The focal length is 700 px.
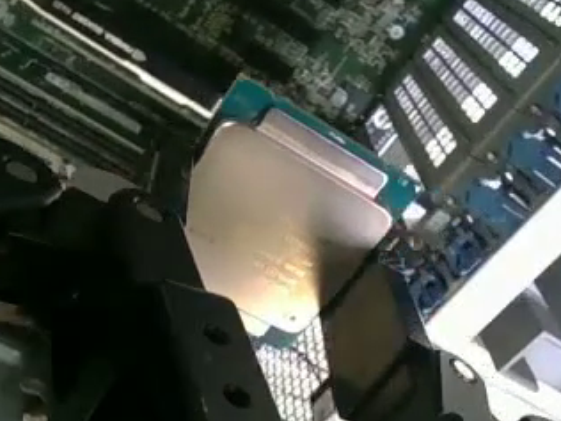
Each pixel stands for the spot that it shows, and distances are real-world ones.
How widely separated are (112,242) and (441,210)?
168 mm

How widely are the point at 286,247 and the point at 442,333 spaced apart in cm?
9.7

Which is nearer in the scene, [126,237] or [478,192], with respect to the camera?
[126,237]

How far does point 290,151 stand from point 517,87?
0.435 ft

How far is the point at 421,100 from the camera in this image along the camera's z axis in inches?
11.85

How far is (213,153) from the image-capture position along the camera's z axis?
13.8 centimetres

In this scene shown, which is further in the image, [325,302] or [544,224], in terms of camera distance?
[544,224]

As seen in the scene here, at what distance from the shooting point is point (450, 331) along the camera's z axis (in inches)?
8.81

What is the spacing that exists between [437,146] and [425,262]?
1.76 inches

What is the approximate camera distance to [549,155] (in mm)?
226

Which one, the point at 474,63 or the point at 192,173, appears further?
the point at 474,63

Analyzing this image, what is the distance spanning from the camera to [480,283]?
217 mm

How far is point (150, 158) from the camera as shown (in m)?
0.350

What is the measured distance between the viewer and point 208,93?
0.883 ft

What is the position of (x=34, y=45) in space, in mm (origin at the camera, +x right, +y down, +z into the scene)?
(-114, -76, 325)

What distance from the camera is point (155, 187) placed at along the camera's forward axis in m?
0.128

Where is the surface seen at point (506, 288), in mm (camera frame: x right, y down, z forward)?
(69, 24, 217)

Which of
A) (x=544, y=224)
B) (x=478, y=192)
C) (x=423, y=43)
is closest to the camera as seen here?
(x=544, y=224)

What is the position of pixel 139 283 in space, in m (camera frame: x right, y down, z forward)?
(-0.019, 0.010, 0.096)

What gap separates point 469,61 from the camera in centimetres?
28.1

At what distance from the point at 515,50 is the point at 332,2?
0.305 feet

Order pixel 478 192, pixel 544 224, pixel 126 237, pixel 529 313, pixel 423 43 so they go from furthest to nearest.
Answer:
pixel 529 313
pixel 423 43
pixel 478 192
pixel 544 224
pixel 126 237
